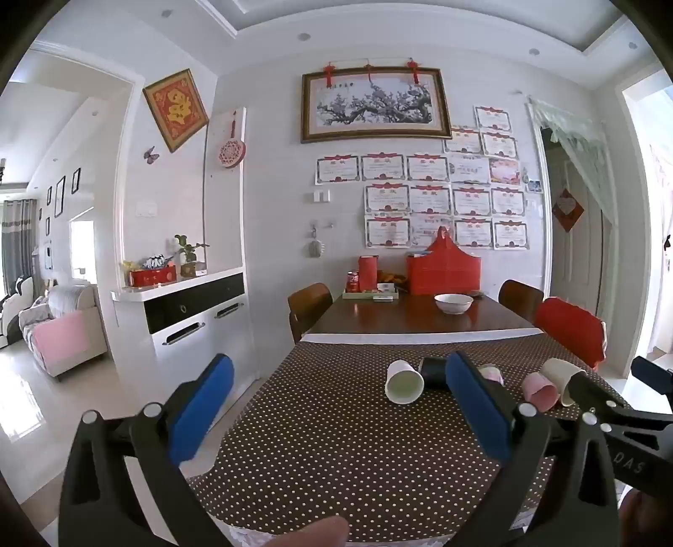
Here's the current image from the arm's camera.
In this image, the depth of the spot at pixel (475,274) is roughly 130 cm.
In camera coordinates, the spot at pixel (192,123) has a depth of 142 cm.
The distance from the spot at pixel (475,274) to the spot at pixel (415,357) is 88 cm.
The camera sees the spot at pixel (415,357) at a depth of 65 cm.
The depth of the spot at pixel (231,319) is 157 cm.
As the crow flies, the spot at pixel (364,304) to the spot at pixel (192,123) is 176 cm.
